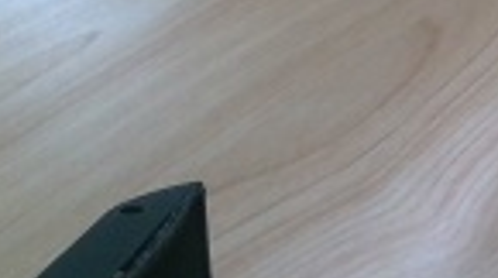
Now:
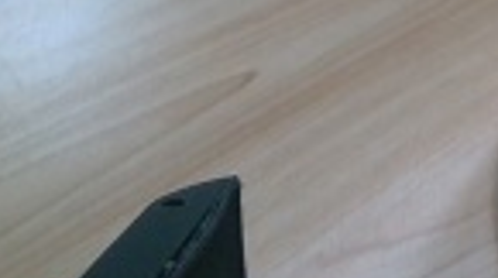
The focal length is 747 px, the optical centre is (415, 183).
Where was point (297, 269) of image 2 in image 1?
hidden
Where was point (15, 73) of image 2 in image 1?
out of view
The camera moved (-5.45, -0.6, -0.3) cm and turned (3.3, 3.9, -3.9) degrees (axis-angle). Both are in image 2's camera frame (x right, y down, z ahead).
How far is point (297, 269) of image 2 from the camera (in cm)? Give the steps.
Match in image 1: hidden, so can't triangulate
Depth by eye ≈ 16.9 cm
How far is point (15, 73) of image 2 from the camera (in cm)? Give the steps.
Match in image 1: out of view, so can't triangulate
Depth by eye ≈ 18.9 cm
